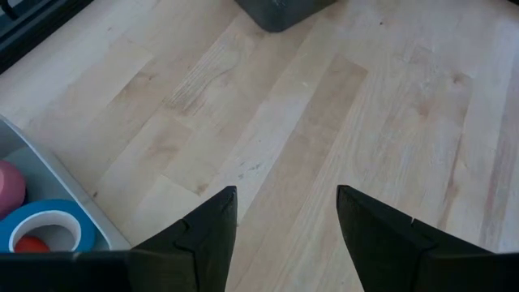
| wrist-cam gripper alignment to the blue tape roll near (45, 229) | left 196 mm, then down 85 mm |
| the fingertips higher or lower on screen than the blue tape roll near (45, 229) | higher |
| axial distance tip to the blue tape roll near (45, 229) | 89 mm |
